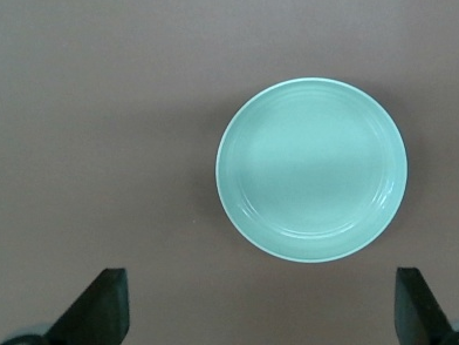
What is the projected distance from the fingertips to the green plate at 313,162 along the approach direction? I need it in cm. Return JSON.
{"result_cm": 32.1}
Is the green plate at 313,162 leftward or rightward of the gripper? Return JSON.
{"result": "right"}
